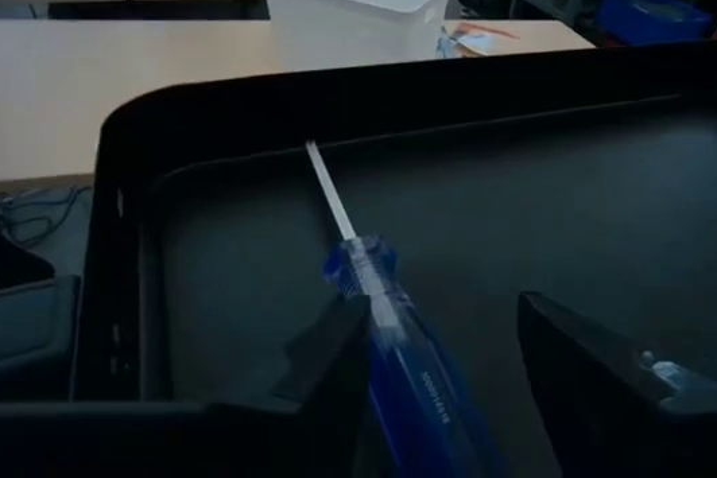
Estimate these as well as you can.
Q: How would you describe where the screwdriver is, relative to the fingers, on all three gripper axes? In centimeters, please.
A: 0.3 cm left, 2.0 cm down and 1.8 cm back to reach the screwdriver.
